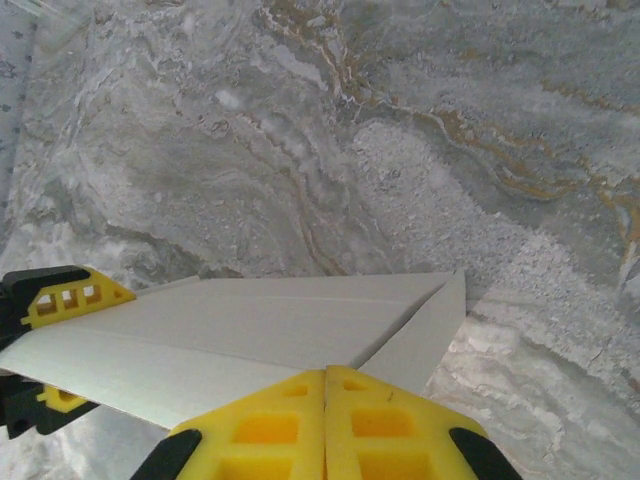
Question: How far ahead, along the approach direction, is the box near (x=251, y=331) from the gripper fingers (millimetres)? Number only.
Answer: 48

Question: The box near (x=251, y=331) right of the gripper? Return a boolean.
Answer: False

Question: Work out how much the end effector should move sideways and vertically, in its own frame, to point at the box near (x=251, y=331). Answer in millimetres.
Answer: 27 left, 21 down

